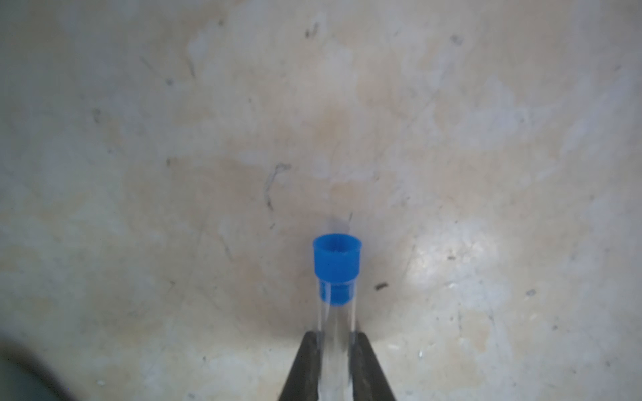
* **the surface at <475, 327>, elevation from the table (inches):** 0.0
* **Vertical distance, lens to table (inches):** 2.9
